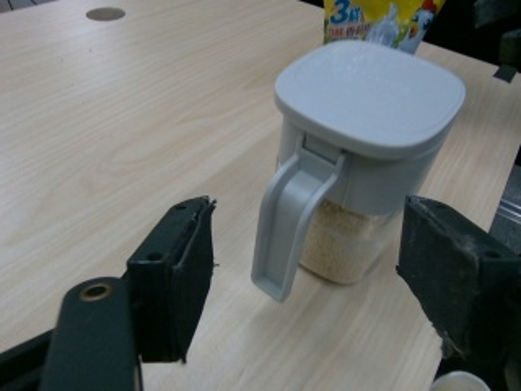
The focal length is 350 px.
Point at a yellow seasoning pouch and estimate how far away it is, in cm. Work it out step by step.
Position in the image: (386, 21)
Endpoints: (324, 26), (427, 26)
Apparent size = 427 − 324 = 103 px
Actual size ≈ 9.4 cm
Depth = focal length × actual size ÷ apparent size = 350 × 9.4 ÷ 103 = 31.9 cm
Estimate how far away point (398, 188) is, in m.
0.158
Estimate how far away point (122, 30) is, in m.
0.445
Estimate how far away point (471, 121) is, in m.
0.372
